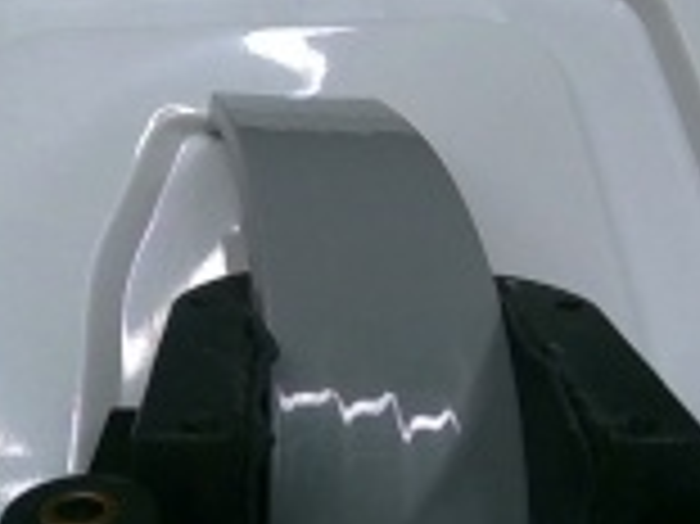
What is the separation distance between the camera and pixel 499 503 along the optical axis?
0.289 feet

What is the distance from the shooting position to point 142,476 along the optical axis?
0.076 m

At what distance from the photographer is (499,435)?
0.296ft

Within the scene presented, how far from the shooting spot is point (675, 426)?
0.079 meters

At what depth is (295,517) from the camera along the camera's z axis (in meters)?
0.084

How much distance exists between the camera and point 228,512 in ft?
0.251
